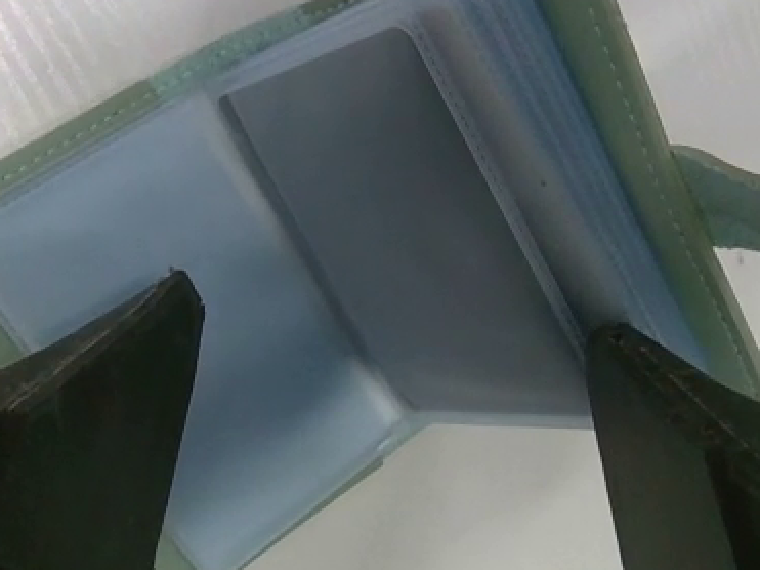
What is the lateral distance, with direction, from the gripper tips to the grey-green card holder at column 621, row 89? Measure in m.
0.036 m to the right, more or less.
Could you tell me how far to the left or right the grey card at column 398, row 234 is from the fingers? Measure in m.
0.002 m to the right.
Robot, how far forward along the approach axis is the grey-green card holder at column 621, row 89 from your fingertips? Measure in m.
Roughly 0.013 m ahead of the tips.
